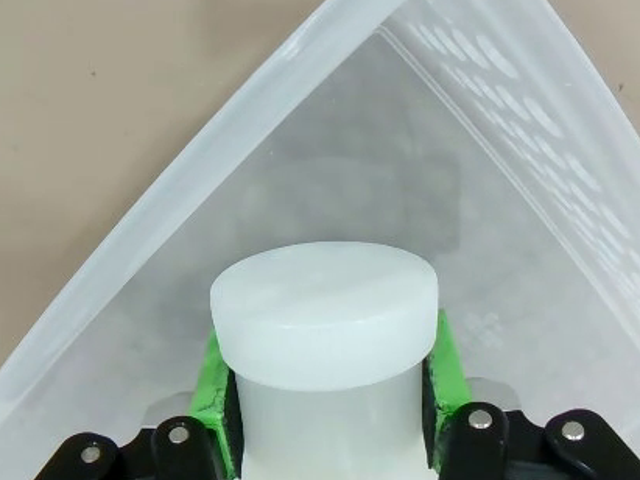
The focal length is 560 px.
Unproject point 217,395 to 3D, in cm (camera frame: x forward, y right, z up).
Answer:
(11.8, -2.2, -3.3)

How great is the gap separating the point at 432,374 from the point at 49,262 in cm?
11.6

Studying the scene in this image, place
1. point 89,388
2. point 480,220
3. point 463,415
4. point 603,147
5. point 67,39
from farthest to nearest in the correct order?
1. point 89,388
2. point 480,220
3. point 67,39
4. point 463,415
5. point 603,147

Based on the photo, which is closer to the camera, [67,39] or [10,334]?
[67,39]

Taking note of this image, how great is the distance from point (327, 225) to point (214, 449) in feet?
0.227

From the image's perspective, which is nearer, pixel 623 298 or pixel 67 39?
pixel 67 39

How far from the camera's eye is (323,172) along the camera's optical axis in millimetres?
146

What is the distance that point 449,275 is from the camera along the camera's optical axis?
0.524ft

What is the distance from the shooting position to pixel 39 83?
13.5 centimetres

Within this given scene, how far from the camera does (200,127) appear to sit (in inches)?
5.55

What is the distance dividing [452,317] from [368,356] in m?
0.064

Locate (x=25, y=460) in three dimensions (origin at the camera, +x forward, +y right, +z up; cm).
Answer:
(20.2, -12.2, -9.2)

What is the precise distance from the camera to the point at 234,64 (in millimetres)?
134

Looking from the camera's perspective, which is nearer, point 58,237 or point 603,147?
point 603,147

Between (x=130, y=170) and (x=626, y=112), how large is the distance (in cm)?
13.8

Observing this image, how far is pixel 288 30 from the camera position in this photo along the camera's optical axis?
131 mm

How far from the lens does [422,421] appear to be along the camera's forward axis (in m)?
0.127

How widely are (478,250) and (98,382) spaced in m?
0.131

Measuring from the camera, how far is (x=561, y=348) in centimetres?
17.3

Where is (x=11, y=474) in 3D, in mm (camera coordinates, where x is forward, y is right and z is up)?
(207, -134, -103)

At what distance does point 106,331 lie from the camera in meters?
0.169

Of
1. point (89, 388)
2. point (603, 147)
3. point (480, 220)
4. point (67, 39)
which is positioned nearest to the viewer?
point (603, 147)

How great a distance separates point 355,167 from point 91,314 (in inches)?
3.65
